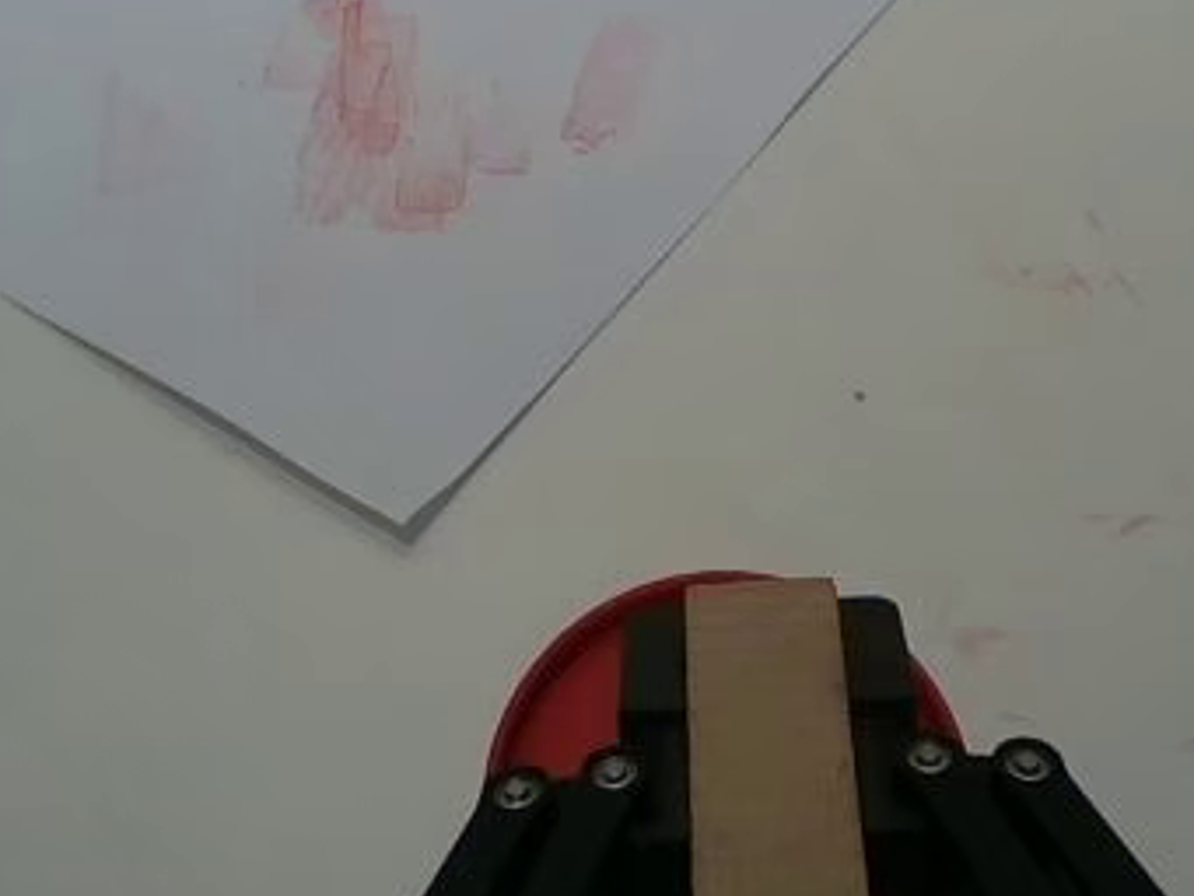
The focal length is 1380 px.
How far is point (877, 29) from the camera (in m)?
0.302
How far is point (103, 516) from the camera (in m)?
0.210
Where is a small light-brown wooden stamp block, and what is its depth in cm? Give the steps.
Location: (772, 764)
Endpoints: (687, 758), (851, 749)
Apparent span = √((851 − 687)² + (758 − 749)²) = 164 px
Actual span ≈ 1.7 cm
Depth = focal length × actual span ÷ apparent span = 1380 × 1.7 ÷ 164 = 14.3 cm
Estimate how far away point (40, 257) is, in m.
0.241
